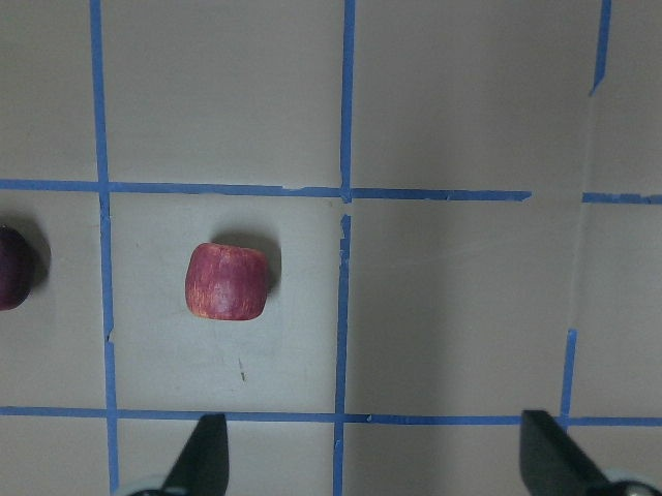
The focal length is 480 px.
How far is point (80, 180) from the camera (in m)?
0.471
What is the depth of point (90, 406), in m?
0.505
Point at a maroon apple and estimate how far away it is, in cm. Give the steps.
Pixel: (17, 260)
Edges: (17, 233), (17, 306)
Apparent size = 306 - 233 = 73 px
Physical size: about 7.1 cm
Depth = focal length * physical size / apparent size = 480 * 7.1 / 73 = 46.7 cm
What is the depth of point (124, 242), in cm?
48.1
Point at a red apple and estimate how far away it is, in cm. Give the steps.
Pixel: (226, 276)
Edges: (187, 277), (267, 288)
Apparent size = sqrt((267 - 187)^2 + (288 - 277)^2) = 81 px
Physical size: about 7.3 cm
Depth = focal length * physical size / apparent size = 480 * 7.3 / 81 = 43.3 cm
